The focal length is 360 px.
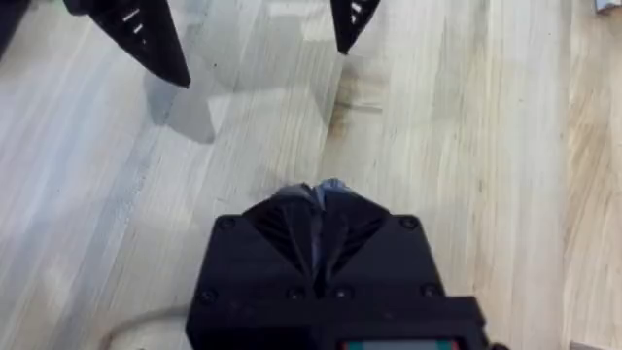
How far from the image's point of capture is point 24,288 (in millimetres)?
260

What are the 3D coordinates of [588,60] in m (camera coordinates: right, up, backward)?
(0.284, 0.114, -0.370)

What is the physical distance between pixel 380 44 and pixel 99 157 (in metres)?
0.271

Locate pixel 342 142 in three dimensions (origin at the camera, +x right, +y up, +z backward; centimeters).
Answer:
(2.4, 2.4, -31.7)

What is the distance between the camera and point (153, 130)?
11.84 inches

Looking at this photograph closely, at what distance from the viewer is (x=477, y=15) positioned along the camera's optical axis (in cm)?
37.0

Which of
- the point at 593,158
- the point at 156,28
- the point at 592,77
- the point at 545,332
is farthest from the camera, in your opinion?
the point at 592,77

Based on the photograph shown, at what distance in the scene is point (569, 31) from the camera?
0.377m

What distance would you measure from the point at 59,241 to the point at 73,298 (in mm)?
45

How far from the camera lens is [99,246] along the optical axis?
0.273 meters

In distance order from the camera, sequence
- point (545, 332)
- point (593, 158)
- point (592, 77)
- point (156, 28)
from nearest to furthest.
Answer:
point (156, 28) < point (545, 332) < point (593, 158) < point (592, 77)

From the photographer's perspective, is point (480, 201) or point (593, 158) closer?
point (480, 201)

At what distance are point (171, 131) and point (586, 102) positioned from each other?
0.399m

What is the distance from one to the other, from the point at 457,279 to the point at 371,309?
22.2 centimetres

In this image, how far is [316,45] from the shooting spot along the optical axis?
0.339 m

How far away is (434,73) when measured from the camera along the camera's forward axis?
34.6 centimetres

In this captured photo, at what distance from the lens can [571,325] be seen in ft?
0.973

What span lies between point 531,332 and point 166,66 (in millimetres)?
337

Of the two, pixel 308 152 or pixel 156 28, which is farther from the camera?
pixel 308 152

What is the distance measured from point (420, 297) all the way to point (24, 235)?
0.978 ft

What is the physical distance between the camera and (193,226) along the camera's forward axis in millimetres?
284

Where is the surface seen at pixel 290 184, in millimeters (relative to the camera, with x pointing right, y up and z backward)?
(-21, -12, -302)
